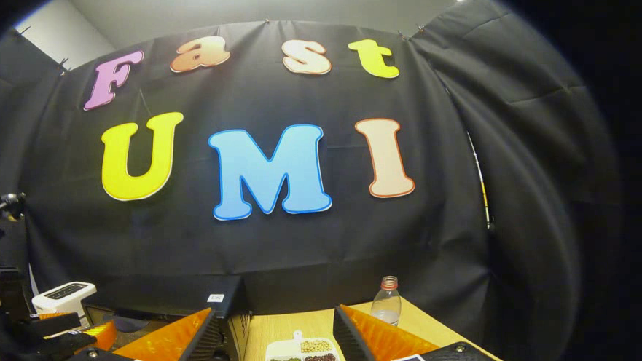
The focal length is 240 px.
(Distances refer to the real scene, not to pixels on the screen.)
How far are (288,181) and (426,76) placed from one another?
858 mm

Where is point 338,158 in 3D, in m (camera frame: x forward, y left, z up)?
(0.728, -0.056, 0.079)

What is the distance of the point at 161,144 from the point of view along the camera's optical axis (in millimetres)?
607

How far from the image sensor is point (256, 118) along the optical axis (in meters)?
0.696

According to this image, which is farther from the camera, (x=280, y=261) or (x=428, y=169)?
(x=428, y=169)

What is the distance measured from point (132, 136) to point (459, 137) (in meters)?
1.236

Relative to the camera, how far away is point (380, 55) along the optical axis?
0.907 meters

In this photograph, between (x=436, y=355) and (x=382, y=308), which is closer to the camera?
(x=436, y=355)

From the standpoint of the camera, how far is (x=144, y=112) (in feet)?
2.034

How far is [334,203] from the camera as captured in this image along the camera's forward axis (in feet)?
2.284

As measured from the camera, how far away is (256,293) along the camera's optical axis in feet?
1.950

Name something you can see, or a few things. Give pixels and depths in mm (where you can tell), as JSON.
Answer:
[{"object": "toaster", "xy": [63, 295]}, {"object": "bottle", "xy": [385, 300], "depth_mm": 370}, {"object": "divided dish", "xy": [302, 359], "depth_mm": 349}, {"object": "oven", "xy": [226, 340], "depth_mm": 281}]

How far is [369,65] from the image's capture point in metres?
0.869

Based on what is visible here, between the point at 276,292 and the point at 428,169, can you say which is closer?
the point at 276,292

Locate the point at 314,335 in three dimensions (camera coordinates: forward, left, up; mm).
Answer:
(478, -5, -442)

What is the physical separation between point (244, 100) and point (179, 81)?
0.278 meters

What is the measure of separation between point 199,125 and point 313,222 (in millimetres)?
494

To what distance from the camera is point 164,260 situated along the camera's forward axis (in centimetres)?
54.8
